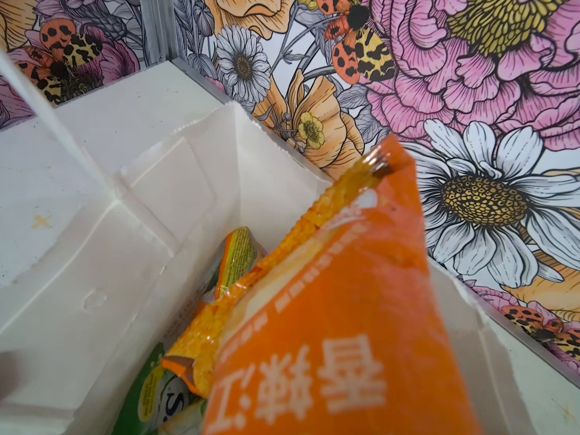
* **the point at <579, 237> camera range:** 0.327m
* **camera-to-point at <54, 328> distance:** 0.088m
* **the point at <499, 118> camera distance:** 0.308m
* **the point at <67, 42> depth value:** 0.430m
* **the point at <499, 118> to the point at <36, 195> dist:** 0.587m
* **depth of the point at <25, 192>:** 0.341m
